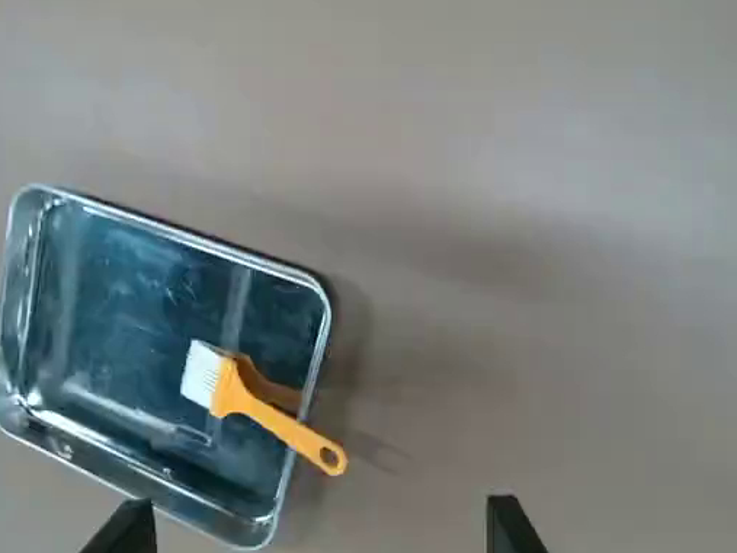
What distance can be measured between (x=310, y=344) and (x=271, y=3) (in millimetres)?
221

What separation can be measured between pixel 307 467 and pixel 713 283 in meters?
0.28

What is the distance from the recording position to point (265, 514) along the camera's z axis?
401mm

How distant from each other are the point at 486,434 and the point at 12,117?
424 mm

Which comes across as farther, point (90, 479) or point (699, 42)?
point (90, 479)

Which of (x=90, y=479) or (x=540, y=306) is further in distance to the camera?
(x=90, y=479)

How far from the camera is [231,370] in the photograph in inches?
15.38

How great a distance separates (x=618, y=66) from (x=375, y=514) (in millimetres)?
314

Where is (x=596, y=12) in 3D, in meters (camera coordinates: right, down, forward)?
(0.123, -0.142, 0.311)

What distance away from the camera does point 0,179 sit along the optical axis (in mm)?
444

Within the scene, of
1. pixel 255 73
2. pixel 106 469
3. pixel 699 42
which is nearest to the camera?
pixel 699 42

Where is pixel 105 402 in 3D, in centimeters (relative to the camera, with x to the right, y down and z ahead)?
(-20.9, 10.0, 43.7)

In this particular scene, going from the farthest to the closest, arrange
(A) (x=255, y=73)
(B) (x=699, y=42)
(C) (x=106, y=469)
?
(C) (x=106, y=469) → (A) (x=255, y=73) → (B) (x=699, y=42)

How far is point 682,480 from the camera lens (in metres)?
0.32

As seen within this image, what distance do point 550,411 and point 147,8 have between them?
37.7cm

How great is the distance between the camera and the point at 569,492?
1.117 feet

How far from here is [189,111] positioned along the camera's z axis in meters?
0.39

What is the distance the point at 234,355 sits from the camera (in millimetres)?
397

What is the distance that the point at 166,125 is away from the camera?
396 mm

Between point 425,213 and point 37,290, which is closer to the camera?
point 425,213

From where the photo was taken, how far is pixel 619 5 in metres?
0.31

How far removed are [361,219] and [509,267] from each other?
97 mm

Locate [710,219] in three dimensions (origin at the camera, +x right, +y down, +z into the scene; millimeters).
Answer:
(183, -31, 305)
